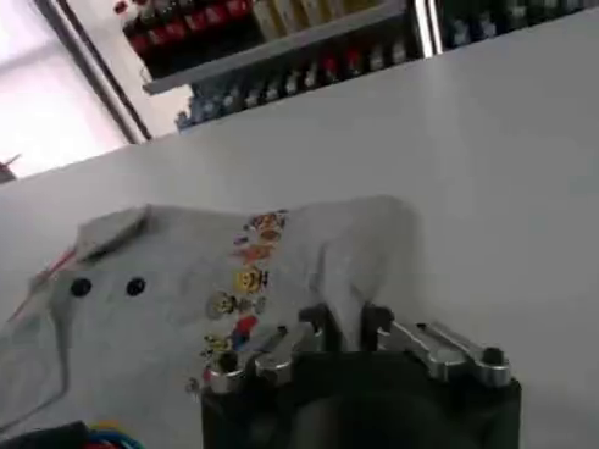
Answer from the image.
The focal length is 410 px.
Which object lies further away from the lens, the surface at (222,209) or the shirt at pixel (187,305)? Tell me briefly. -> The surface at (222,209) is deeper.
Please tell me whether the surface at (380,292) or the surface at (502,84) is farther from the camera. Tell me briefly. -> It would be the surface at (502,84).
Depth estimate for the surface at (578,66), please. Tell me briefly. -> It's 0.351 metres away.
Depth of the surface at (500,23) from the viewer? Tell me briefly. -> It's 1.122 metres away.
